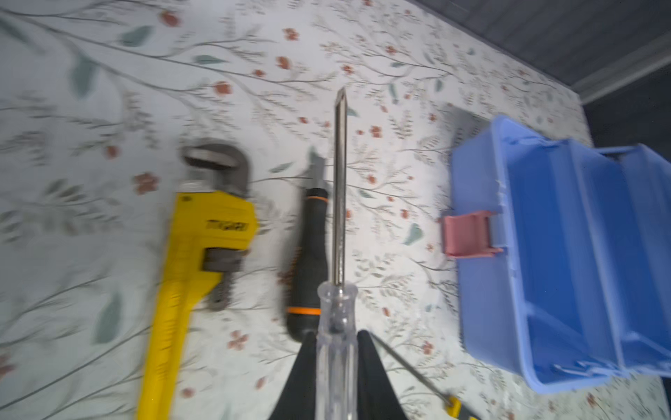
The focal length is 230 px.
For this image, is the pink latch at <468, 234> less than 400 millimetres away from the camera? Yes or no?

yes

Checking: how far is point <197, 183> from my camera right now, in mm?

178 millimetres

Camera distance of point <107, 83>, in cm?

18.8 centimetres

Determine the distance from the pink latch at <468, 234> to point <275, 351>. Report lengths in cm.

23.3 centimetres

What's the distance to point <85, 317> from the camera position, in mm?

155 millimetres

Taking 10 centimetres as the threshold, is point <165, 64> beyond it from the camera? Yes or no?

yes

